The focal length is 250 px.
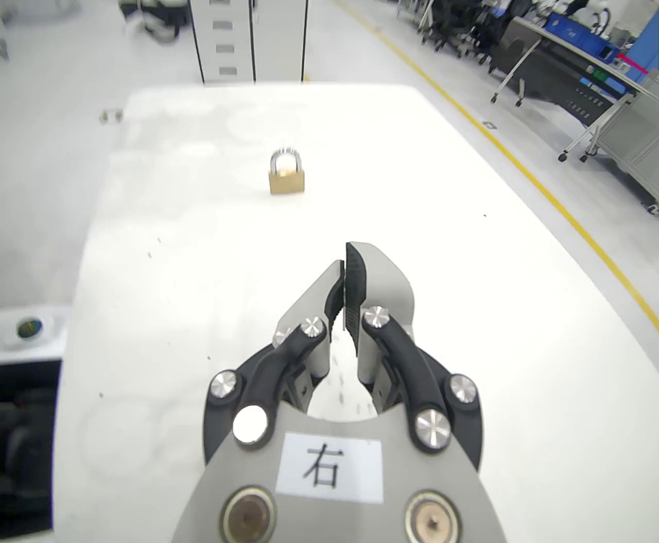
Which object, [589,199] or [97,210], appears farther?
[589,199]

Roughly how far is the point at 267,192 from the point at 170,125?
249 mm

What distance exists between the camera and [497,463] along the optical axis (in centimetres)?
18.3

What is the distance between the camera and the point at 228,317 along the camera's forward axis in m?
0.236

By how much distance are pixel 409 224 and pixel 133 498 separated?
36.5 cm

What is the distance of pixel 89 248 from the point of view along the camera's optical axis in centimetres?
26.7

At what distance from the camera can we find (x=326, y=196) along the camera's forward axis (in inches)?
13.37

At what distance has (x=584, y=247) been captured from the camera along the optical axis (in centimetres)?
144.5

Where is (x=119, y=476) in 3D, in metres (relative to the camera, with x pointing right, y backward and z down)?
(-0.152, -0.162, 0.159)

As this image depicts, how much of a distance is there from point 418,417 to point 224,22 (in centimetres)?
236.5

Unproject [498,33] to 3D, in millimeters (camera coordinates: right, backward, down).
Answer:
(2347, -3103, -3093)

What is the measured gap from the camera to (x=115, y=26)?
2.533 metres

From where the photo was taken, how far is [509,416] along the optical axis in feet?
0.667

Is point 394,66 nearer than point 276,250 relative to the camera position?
No

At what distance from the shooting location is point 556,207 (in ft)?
5.396

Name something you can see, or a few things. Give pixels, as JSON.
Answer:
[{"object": "key", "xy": [345, 320]}]

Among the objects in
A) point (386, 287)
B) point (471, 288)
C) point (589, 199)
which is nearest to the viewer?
point (386, 287)

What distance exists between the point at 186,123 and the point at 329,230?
1.113 feet
